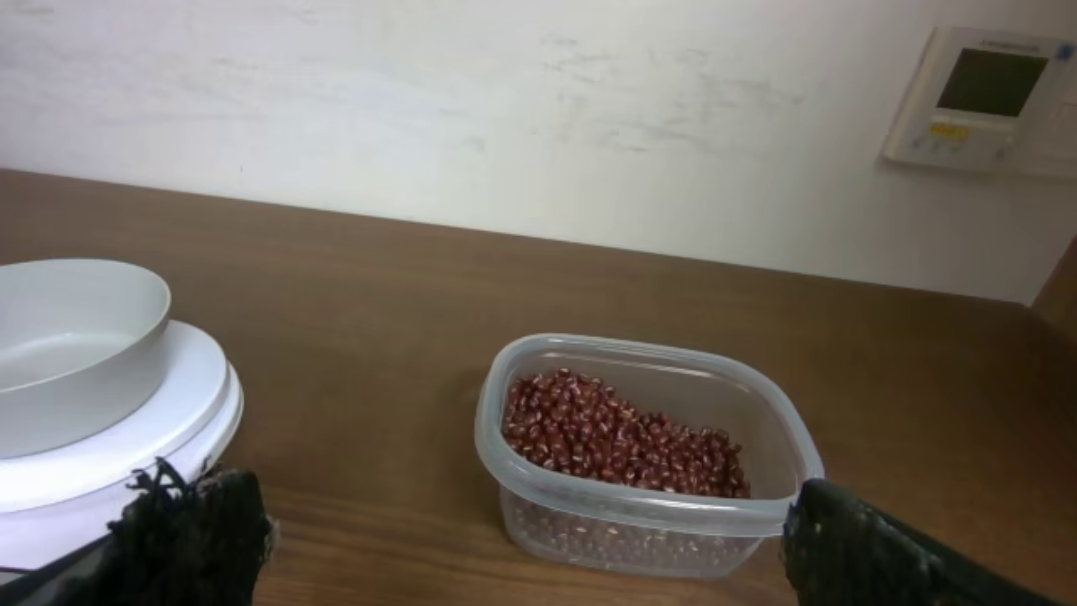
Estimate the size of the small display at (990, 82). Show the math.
Physical span ≈ 8.0 cm
Edge pixels: (949, 77), (1033, 88)
Span in the image = √((1033 - 949)² + (88 - 77)²) = 85 px
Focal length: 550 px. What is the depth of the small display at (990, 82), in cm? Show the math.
Distance = focal length · physical span / span in the image = 550 · 8.0 / 85 = 51.8 cm
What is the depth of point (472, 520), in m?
0.288
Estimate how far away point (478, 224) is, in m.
0.620
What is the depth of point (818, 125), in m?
0.548
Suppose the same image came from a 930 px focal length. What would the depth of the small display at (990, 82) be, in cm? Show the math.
Distance = focal length · physical span / span in the image = 930 · 8.0 / 85 = 87.5 cm
